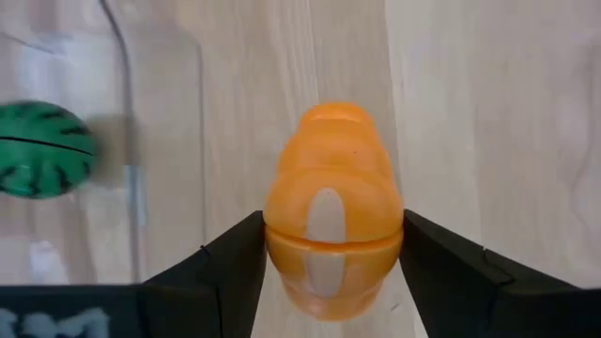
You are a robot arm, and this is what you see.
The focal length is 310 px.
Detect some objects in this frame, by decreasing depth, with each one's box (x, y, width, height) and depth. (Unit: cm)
clear plastic container: [0, 0, 203, 285]; 21.9 cm
green striped ball: [0, 100, 98, 99]; 17.4 cm

